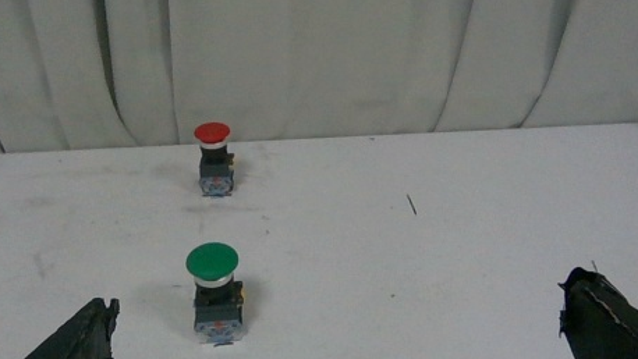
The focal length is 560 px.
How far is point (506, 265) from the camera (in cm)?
50.6
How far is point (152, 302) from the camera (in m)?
0.478
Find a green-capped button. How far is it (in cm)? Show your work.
Position in the image: (212, 260)
Endpoints: (187, 261), (237, 261)
Span in the image = 237 − 187 = 50 px
Real span ≈ 3.7 cm
Depth = focal length × real span / span in the image = 560 × 3.7 / 50 = 41.4 cm
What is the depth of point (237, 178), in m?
0.645
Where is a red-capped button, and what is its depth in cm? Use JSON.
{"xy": [209, 134], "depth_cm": 58.5}
